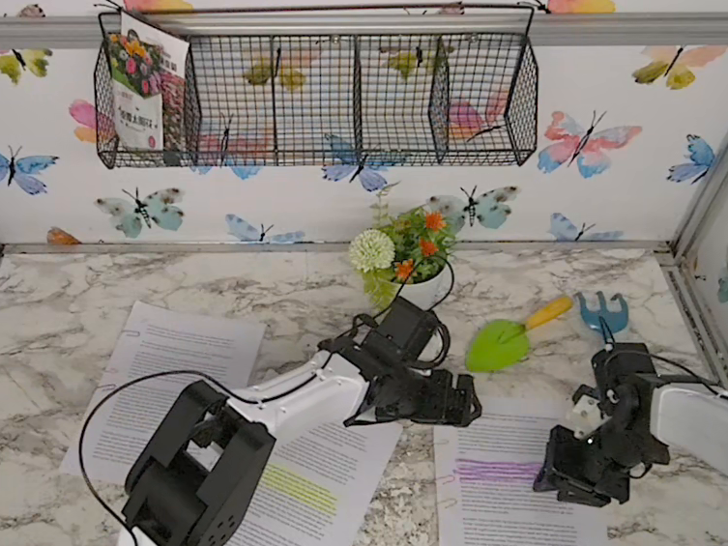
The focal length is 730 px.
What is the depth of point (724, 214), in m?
1.172
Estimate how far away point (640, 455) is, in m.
0.783
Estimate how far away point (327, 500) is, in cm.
94.5
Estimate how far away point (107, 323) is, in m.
1.139
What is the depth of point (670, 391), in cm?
68.5
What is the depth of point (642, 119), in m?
1.067
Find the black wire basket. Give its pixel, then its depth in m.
(402, 83), 1.008 m
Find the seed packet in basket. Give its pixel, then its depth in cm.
(143, 62), 89.6 cm
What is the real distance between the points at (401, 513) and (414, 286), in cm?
31.4
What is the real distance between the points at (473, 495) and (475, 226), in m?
0.498
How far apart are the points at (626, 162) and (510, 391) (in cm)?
41.4
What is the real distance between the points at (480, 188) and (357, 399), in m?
0.583
